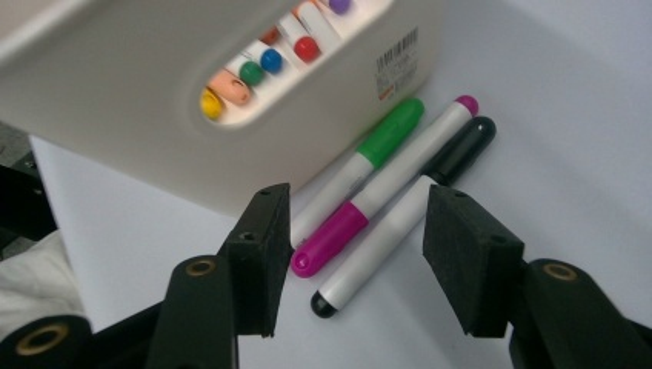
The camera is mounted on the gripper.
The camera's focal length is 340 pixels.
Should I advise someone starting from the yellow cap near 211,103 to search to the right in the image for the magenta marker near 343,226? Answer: yes
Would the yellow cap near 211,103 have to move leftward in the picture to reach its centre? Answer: no
